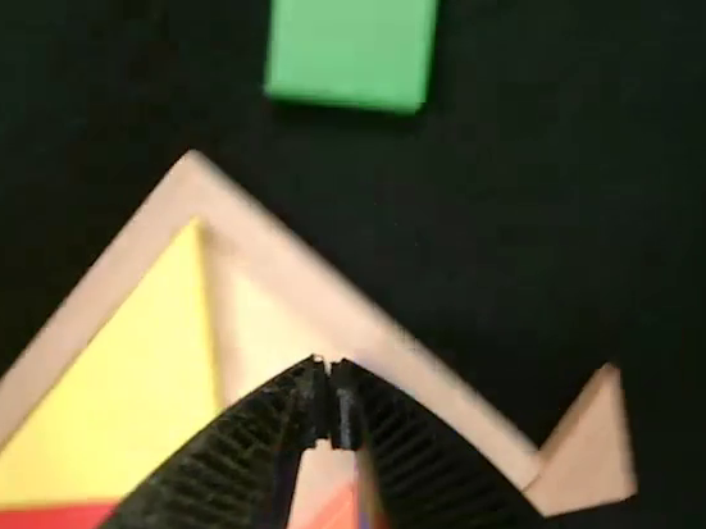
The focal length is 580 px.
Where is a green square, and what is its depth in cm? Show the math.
Position in the image: (349, 50)
Opposite edges: (267, 43), (432, 59)
Size in the image = √((432 − 267)² + (59 − 43)²) = 166 px
Actual size ≈ 3.8 cm
Distance = focal length × actual size ÷ size in the image = 580 × 3.8 ÷ 166 = 13.3 cm
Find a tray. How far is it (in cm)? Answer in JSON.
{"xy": [86, 309], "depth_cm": 14.3}
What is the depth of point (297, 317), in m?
0.149
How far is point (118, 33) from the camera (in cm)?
13.3
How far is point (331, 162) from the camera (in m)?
0.142
